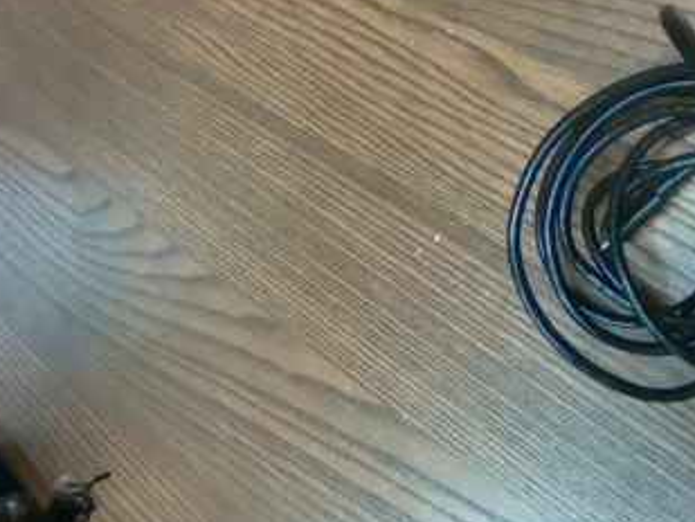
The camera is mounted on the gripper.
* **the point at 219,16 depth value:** 0.388 m.
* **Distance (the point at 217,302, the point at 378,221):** 0.109 m.
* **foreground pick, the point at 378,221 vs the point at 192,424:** The point at 378,221.
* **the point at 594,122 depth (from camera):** 0.243 m.
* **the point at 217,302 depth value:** 0.391 m.
